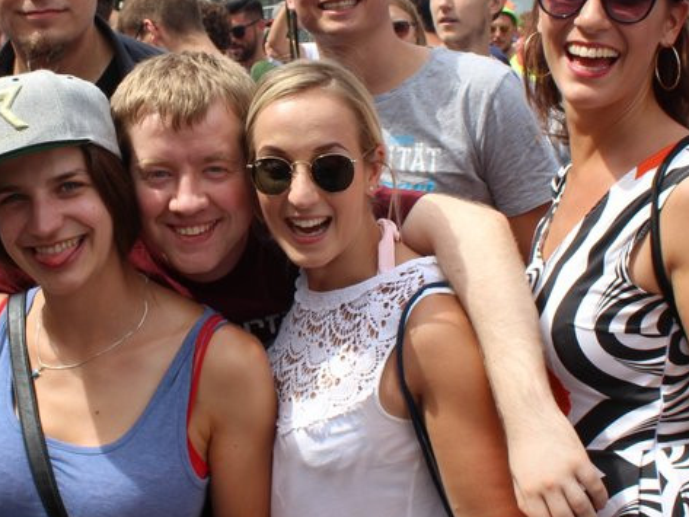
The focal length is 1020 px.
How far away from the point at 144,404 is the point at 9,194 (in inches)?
20.1

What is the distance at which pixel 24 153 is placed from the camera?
1978 mm

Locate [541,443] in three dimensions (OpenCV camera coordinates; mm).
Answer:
(334, 316, 1856)

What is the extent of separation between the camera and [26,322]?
7.10 feet

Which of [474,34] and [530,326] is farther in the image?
[474,34]

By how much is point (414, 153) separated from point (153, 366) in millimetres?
1201

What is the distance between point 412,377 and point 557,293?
36 centimetres

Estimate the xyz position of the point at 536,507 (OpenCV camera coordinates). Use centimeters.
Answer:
(33, 43, 187)

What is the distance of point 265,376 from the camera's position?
2.04m

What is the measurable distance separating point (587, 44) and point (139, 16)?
4.12m

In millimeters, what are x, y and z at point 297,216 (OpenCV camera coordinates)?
(-95, -86, 2053)

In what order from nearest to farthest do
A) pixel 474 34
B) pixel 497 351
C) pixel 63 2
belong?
pixel 497 351
pixel 63 2
pixel 474 34

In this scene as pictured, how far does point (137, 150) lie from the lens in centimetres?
212

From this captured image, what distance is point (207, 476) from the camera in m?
2.01

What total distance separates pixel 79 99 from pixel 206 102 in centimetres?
26

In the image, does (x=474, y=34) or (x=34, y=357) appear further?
(x=474, y=34)

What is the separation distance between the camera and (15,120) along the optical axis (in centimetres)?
197

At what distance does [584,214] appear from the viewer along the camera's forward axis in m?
2.17

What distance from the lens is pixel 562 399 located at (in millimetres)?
2072

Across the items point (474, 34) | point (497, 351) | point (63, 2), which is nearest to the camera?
point (497, 351)

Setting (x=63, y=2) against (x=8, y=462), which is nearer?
(x=8, y=462)

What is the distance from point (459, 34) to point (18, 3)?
342 centimetres

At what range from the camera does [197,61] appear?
2.21 m
